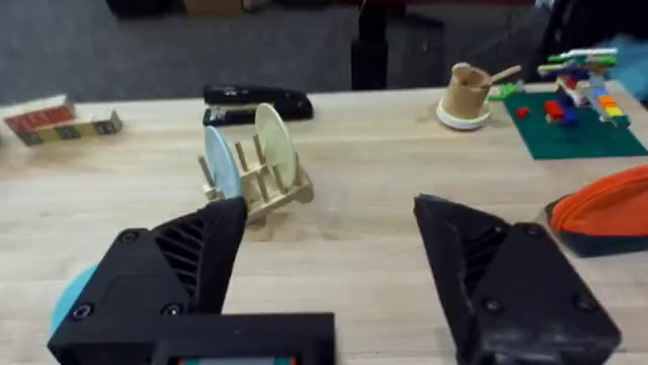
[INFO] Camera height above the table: 391 millimetres
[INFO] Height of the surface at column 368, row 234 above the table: 0 millimetres
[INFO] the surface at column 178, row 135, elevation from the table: 0 millimetres
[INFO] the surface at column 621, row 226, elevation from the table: 46 millimetres
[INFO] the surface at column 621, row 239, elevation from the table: 21 millimetres
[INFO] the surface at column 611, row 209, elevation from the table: 66 millimetres
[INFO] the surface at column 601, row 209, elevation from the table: 66 millimetres
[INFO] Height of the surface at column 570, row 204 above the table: 57 millimetres
